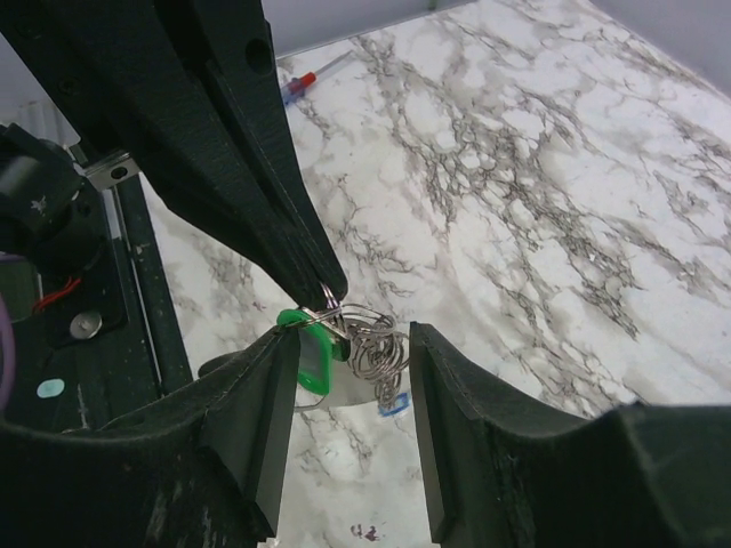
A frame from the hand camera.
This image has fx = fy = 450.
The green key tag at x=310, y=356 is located 18 mm from the end effector's fingertips.
